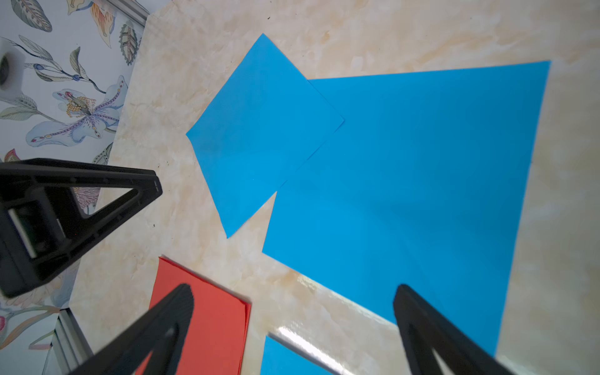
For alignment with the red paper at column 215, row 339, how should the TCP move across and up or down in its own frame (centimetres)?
9.1 centimetres to the left; 16.9 centimetres down
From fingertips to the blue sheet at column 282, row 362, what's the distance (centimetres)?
14.5 centimetres
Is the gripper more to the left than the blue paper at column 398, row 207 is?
yes
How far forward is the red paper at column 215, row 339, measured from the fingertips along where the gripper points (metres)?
0.076 metres
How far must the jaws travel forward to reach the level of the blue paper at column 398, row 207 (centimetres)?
8.0 centimetres
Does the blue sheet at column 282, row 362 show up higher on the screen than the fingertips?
no
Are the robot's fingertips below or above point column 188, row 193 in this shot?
below
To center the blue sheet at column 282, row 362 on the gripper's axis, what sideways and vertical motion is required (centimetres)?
1.2 centimetres to the left; 13.9 centimetres down
